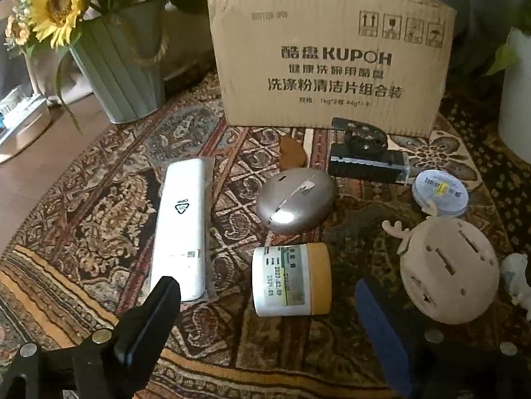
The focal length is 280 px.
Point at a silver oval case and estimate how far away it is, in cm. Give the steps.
Position in the image: (295, 200)
Edges: (256, 204), (334, 198)
Span in the image = sqrt((334 - 256)^2 + (204 - 198)^2) = 78 px
True span: about 5.5 cm
Distance from the camera = focal length * true span / span in the image = 280 * 5.5 / 78 = 19.7 cm
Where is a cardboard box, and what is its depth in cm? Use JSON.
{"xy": [332, 59], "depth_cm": 22.9}
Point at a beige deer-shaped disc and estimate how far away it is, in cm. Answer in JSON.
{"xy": [446, 272], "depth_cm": 13.0}
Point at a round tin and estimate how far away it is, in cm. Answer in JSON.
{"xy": [439, 192], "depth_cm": 19.2}
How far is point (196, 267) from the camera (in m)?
0.173
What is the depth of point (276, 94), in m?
0.269
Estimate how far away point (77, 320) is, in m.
0.155
